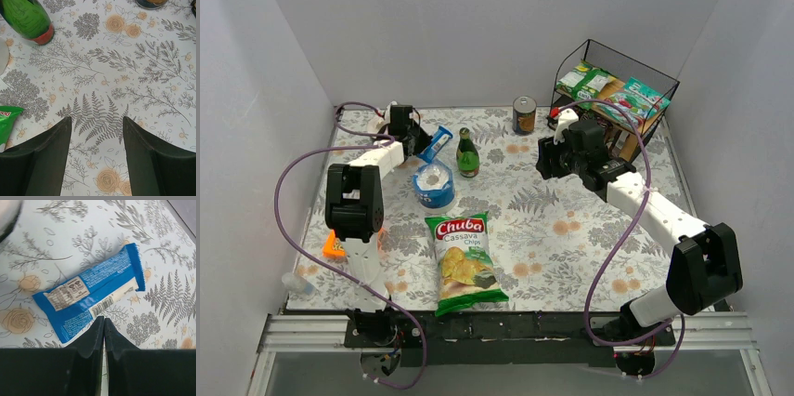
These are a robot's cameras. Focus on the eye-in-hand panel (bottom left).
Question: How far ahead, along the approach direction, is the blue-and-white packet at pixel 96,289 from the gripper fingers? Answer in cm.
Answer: 4.2

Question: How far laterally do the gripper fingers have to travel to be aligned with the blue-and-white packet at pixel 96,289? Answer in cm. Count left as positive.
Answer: +0.9

